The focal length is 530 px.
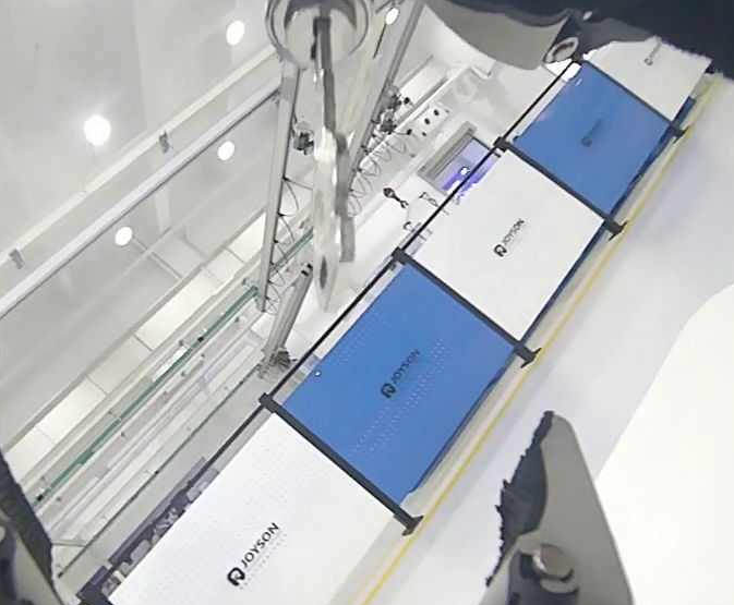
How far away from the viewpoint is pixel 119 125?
5266 millimetres

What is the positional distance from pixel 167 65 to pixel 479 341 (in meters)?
4.487

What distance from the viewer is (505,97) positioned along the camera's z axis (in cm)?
675.8

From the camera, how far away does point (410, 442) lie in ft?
9.165

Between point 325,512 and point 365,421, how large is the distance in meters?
0.555

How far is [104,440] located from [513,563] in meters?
6.235

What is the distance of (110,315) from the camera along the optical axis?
6277 mm

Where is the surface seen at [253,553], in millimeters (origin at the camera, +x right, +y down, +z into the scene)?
(-529, 1208, 2337)

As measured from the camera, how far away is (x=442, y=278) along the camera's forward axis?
11.216 feet

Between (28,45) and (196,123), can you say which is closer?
(28,45)

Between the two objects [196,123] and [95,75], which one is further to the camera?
[196,123]

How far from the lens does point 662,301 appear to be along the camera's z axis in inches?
104.00

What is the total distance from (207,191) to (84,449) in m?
3.568

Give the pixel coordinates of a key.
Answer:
[325,79]

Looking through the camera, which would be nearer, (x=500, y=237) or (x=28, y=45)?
(x=500, y=237)

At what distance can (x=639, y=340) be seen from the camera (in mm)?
2515

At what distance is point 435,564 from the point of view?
2.122 m

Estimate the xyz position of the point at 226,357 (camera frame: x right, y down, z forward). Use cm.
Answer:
(-166.1, 62.9, 607.4)
